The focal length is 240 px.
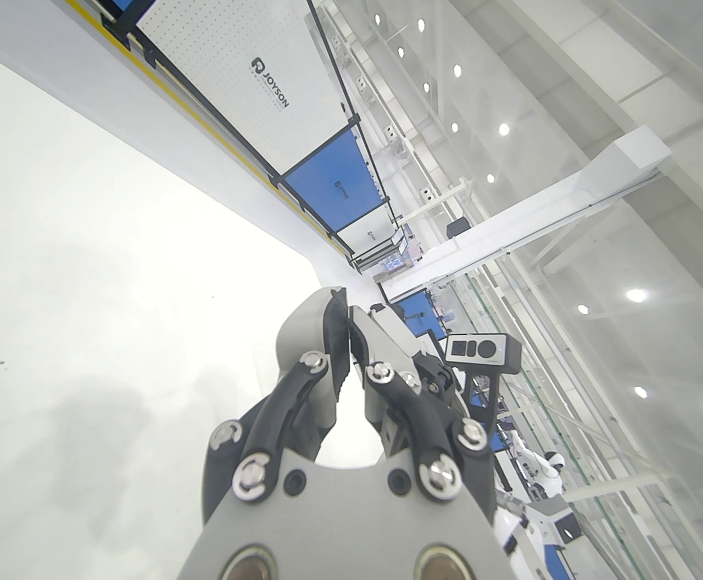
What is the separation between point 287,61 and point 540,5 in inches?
120.93

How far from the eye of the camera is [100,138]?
0.275 meters

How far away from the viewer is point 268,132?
1.575 meters

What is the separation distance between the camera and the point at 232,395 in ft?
0.989

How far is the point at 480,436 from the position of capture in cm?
6.9

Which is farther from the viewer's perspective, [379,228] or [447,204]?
[447,204]

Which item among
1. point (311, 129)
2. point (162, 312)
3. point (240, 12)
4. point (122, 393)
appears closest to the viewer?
point (122, 393)

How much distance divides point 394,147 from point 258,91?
3313 millimetres

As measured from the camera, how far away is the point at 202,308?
31.3cm

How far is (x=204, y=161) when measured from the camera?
1257 mm

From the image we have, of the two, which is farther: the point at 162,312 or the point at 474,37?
the point at 474,37

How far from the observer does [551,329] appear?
12.071ft

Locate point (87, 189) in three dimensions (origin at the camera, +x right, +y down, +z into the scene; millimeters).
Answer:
(-252, -104, 241)

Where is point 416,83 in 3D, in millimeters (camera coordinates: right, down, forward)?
(1240, -3640, 4194)

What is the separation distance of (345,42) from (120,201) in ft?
17.690

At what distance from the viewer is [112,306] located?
222 mm

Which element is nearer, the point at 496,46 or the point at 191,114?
the point at 191,114

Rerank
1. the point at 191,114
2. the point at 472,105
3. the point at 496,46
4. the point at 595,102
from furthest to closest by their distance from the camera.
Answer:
the point at 472,105 > the point at 496,46 > the point at 595,102 > the point at 191,114

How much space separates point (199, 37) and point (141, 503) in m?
1.779

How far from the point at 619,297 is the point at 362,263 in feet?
9.606

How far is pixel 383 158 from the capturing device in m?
4.173

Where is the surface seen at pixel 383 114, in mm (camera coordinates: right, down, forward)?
(656, -3007, 4061)

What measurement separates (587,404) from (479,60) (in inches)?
188.81
